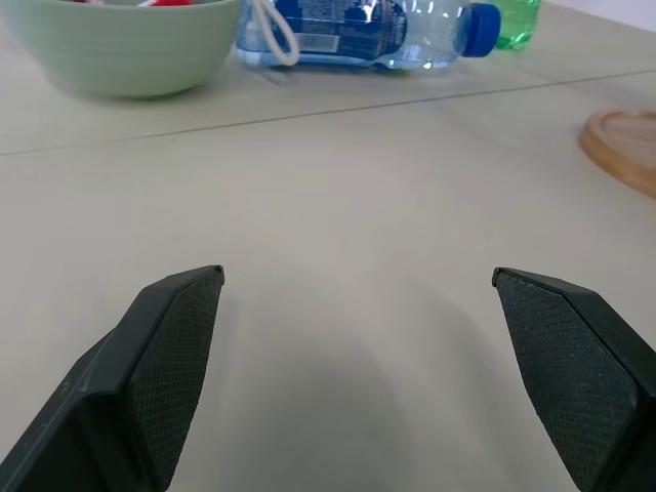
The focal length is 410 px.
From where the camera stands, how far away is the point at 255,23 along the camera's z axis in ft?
0.904

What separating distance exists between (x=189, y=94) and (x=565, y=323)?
256 mm

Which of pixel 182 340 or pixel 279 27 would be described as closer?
pixel 182 340

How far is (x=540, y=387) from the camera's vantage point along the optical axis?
80 mm

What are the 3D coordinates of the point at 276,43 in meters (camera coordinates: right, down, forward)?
(-0.035, -0.139, 0.273)

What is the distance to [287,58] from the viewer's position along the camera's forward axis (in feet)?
0.894

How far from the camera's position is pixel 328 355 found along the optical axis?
12.4cm

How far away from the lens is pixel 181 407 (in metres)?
0.073

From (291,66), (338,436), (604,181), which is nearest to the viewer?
(338,436)

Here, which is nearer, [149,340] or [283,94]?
[149,340]

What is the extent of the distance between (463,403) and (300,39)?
270mm

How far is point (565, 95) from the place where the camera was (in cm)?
34.6

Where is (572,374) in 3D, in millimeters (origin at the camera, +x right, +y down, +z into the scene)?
(43, 23, 71)

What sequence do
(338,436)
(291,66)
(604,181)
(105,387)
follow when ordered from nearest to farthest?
1. (105,387)
2. (338,436)
3. (604,181)
4. (291,66)

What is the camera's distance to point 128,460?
0.060 metres

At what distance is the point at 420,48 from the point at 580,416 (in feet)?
1.010

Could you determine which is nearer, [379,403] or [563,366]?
[563,366]

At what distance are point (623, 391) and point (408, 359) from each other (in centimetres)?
7.0

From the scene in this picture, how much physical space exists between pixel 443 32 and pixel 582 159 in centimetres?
14.2

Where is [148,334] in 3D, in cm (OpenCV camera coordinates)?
(-2.9, 1.4, 6.5)

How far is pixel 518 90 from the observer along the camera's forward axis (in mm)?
345

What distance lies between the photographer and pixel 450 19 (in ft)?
1.002
